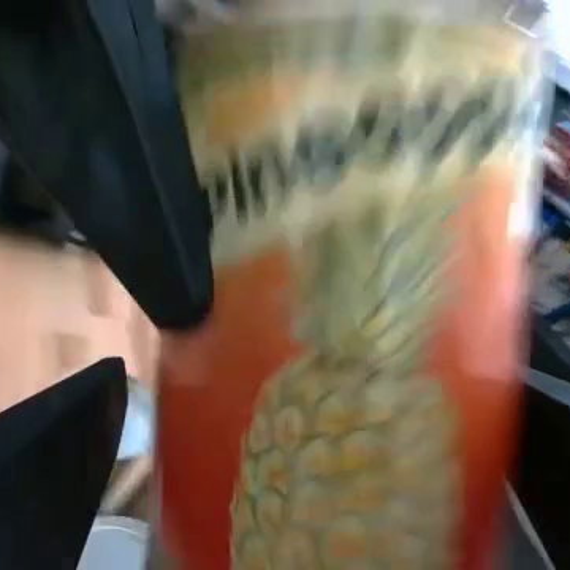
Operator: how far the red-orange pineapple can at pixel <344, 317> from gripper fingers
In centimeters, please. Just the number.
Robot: 3
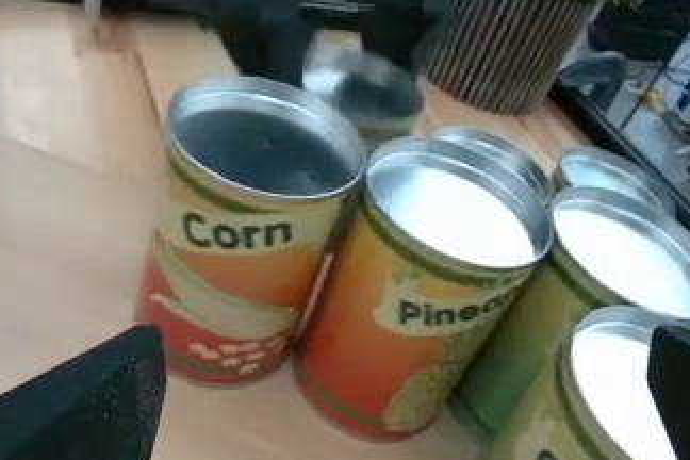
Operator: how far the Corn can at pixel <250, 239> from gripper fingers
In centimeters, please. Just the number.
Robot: 12
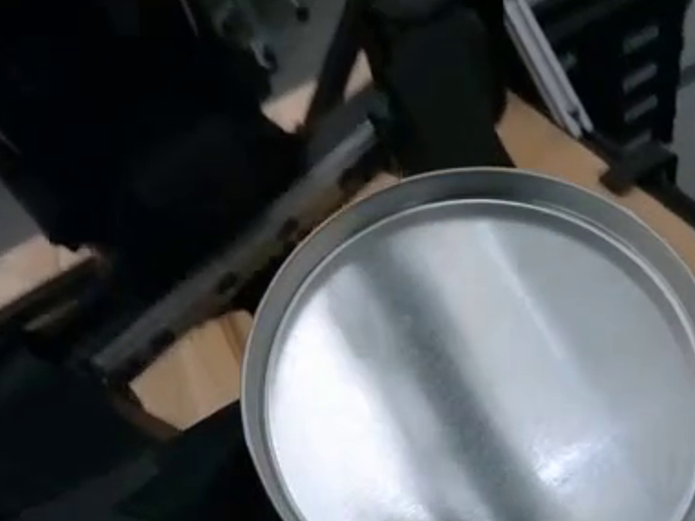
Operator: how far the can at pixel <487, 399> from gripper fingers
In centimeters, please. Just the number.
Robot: 3
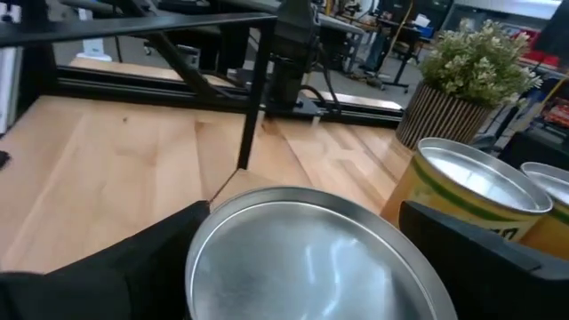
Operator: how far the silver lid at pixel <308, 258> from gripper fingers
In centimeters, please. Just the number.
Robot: 2
